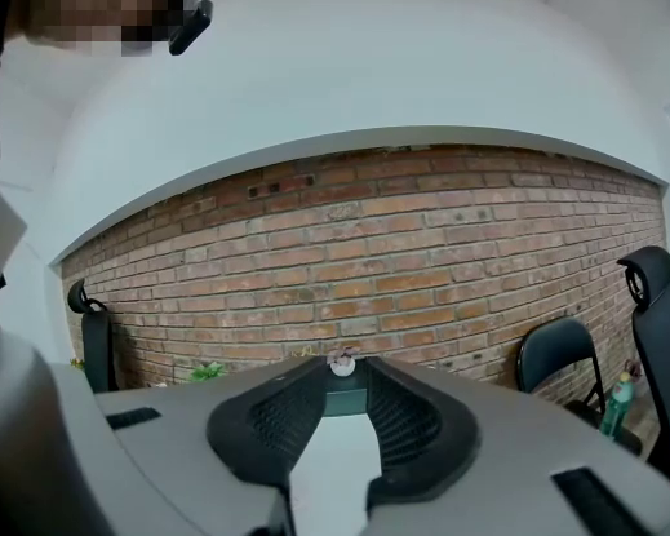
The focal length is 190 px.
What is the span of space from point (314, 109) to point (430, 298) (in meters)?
0.638

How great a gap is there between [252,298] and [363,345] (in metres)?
0.394

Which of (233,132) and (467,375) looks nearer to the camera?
(233,132)

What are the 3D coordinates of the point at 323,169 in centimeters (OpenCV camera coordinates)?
(-4.1, -31.8, 59.1)

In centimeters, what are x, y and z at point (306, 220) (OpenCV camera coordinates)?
(-9.1, -15.0, 60.2)

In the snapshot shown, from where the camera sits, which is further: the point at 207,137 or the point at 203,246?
the point at 203,246

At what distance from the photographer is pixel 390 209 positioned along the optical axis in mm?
568

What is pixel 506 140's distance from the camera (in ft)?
1.395

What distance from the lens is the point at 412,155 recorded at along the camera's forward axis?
551mm

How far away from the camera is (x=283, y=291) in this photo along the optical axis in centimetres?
61.8

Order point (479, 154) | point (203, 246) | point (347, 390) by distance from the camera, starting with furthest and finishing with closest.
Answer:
point (203, 246) → point (479, 154) → point (347, 390)

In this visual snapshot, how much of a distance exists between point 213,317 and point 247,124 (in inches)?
25.45

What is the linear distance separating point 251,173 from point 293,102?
0.951 feet

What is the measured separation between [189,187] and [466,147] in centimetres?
99.7

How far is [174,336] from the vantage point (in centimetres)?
69.4

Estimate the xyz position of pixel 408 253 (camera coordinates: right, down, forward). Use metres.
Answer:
(0.223, -0.043, 0.564)

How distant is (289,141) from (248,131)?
130 millimetres

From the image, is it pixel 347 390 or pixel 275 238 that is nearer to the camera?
pixel 347 390

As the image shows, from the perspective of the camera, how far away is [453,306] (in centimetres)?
54.7

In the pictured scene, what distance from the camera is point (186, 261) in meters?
0.671

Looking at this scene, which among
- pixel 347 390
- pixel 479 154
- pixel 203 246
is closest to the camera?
pixel 347 390

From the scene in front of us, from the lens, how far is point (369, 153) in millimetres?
569

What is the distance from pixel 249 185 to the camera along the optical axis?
2.051ft
